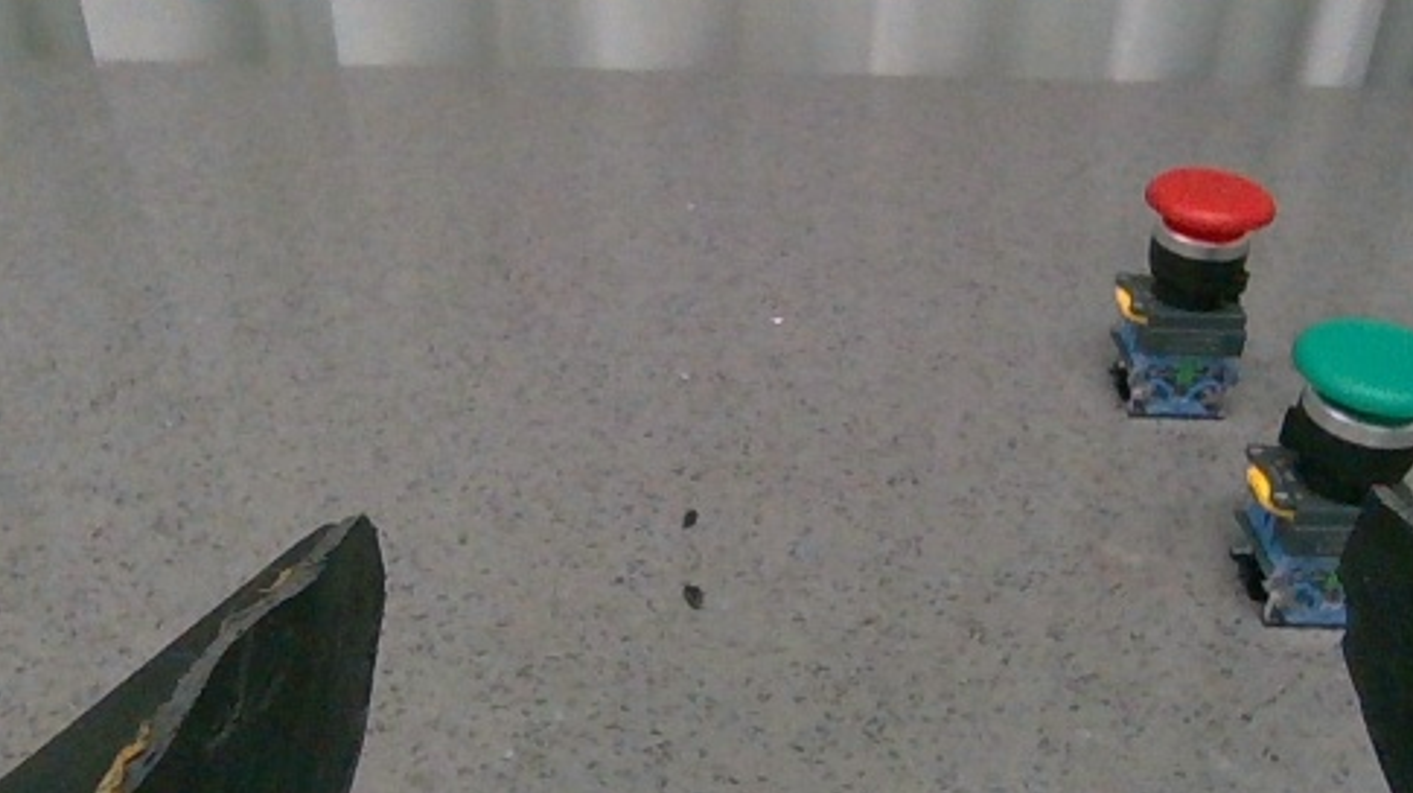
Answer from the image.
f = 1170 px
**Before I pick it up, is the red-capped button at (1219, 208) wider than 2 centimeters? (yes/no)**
Yes.

